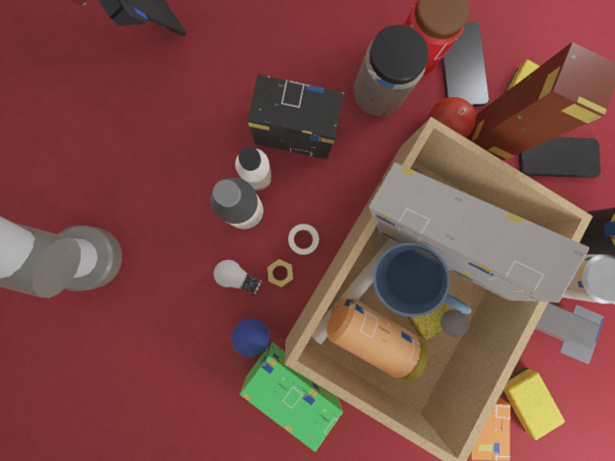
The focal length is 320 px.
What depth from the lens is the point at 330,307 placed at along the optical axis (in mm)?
529

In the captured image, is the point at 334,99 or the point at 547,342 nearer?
the point at 334,99

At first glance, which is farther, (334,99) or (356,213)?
(356,213)

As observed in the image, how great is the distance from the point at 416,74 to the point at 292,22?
0.260m

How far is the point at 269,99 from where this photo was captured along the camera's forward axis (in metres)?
0.452

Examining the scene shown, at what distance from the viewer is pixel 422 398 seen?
526 millimetres

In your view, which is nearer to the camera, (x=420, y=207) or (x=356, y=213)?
(x=420, y=207)

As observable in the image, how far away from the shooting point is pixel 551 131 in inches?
17.12

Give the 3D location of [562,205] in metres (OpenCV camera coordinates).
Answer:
(0.348, -0.035, 0.441)

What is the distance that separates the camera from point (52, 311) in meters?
0.509

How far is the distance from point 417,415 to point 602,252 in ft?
1.223

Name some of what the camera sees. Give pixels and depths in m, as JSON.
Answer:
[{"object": "box", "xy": [294, 116], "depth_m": 0.452}, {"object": "ball", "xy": [250, 337], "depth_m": 0.468}]

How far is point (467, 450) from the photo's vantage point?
40.9cm

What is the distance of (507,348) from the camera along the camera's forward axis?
433 millimetres

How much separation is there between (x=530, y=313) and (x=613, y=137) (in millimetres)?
407

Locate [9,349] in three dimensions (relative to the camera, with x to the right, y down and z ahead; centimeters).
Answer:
(-46.3, 18.4, 50.1)

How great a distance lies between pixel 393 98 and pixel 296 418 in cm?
48.6

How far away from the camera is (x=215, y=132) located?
0.545 meters
